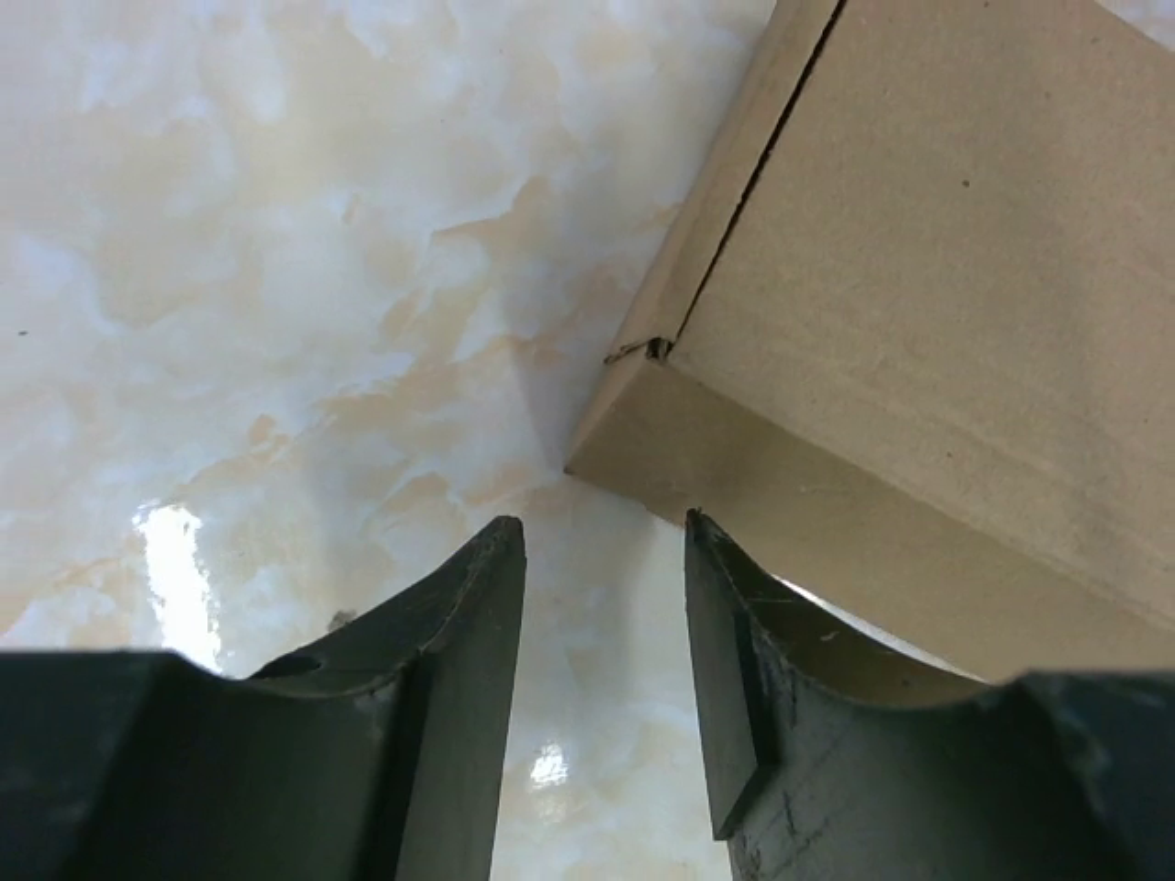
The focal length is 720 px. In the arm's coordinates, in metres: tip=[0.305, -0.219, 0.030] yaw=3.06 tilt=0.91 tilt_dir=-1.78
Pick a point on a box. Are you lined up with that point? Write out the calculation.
Box: pixel (891, 356)
Spot straight below the gripper: (591, 527)
Offset right in the image: about 0.043 m
Offset up in the image: about 0.033 m
Image right, in the arm's axes = (cos(yaw), sin(yaw)) = (cos(3.06), sin(3.06)) = (-0.997, 0.082)
Image up, in the arm's axes = (-sin(yaw), cos(yaw)) = (-0.082, -0.997)
Move = offset right * image right + offset up * image up = 0.043 * (-0.997, 0.082) + 0.033 * (-0.082, -0.997) = (-0.046, -0.029) m
New position = tip + move = (0.305, -0.219) + (-0.046, -0.029) = (0.259, -0.248) m
Length of the move = sqrt((-0.046)^2 + (-0.029)^2) = 0.054 m
Lined up (within 0.02 m)? 0.054 >= 0.02, so no
